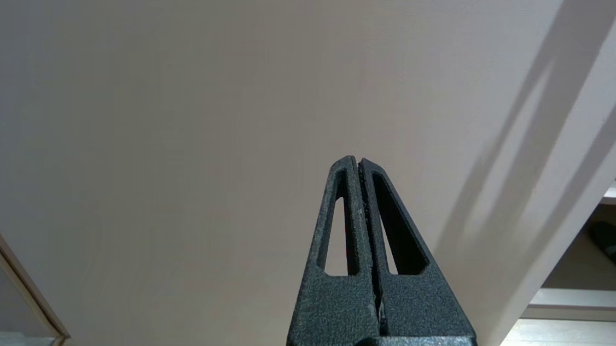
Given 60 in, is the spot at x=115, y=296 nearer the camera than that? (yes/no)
yes
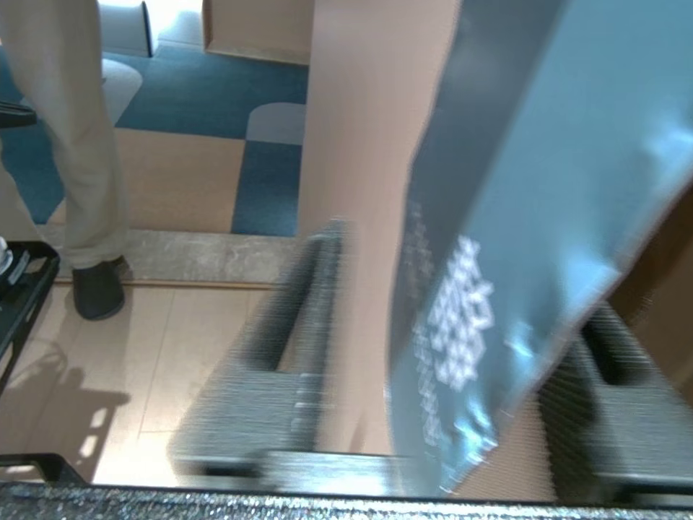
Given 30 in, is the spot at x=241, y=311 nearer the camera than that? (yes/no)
no
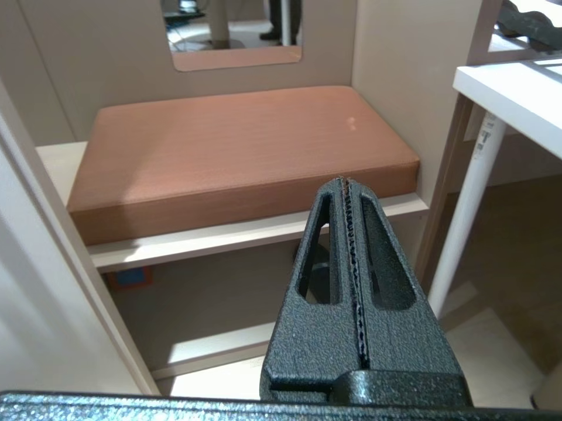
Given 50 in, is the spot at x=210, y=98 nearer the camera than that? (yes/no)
yes
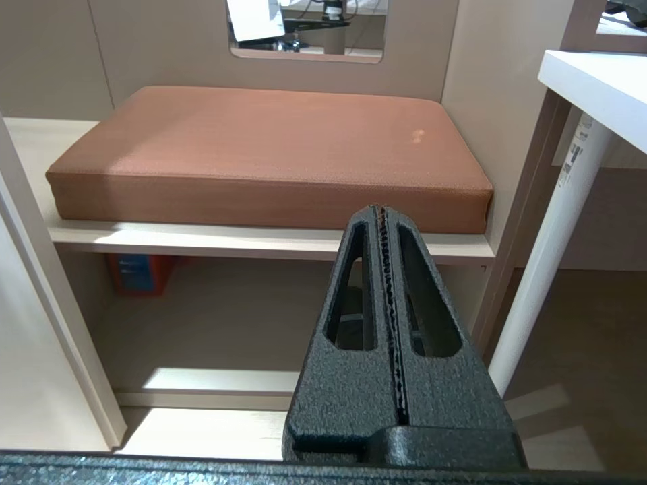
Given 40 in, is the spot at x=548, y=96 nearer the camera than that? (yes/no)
yes
